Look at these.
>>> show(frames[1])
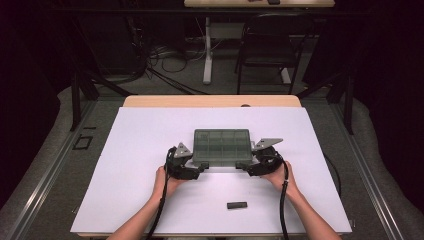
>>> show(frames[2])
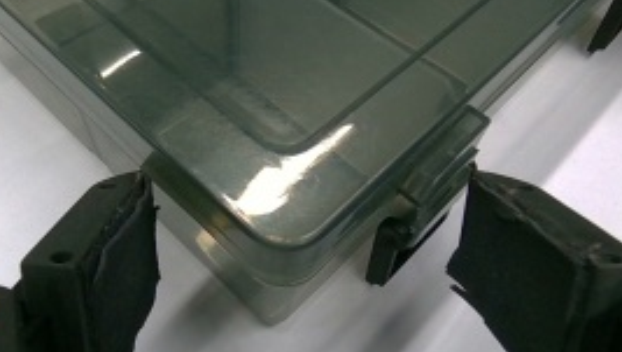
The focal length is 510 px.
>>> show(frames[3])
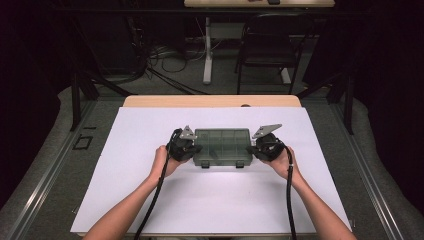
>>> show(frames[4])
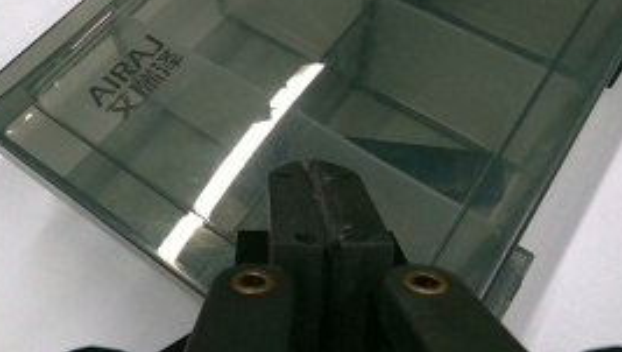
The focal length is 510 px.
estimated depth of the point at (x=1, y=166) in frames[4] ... 17 cm
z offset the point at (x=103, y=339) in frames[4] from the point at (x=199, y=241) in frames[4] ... 3 cm
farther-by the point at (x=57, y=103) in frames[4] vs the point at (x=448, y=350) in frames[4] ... 7 cm
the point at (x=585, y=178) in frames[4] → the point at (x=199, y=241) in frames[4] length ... 13 cm
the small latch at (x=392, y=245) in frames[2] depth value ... 10 cm
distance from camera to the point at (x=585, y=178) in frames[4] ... 17 cm
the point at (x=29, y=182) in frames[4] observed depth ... 17 cm
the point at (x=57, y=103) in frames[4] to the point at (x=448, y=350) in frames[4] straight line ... 12 cm
